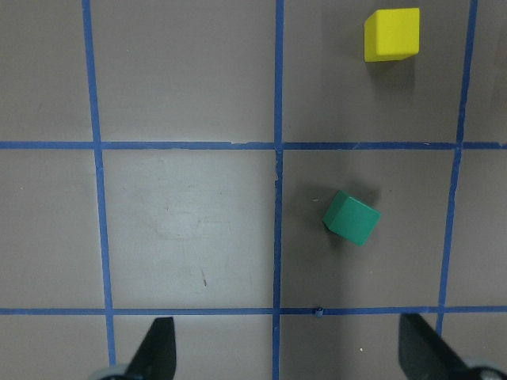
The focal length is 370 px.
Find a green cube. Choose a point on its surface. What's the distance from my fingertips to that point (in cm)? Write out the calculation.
Where the fingertips would meet: at (284, 323), depth ≈ 16.0 cm
Green cube: at (349, 218), depth ≈ 45.2 cm
Forward = object depth - fingertip depth = 45.2 - 16.0 = 29.2 cm
Right of the fingertips ≈ 10.4 cm
Down from the fingertips ≈ -2.5 cm
Total distance = √(forward² + right² + down²) = √(29.2² + 10.4² + (-2.5)²) = 31.1 cm
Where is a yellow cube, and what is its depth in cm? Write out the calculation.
Pixel: (391, 29)
Edges: (364, 34), (419, 34)
Apparent size = 419 - 364 = 55 px
Actual size ≈ 6.4 cm
Distance from the camera = focal length × actual size / apparent size = 370 × 6.4 / 55 = 43.1 cm
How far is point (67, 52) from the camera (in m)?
0.462
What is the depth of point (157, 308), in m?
0.528
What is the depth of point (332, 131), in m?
0.486
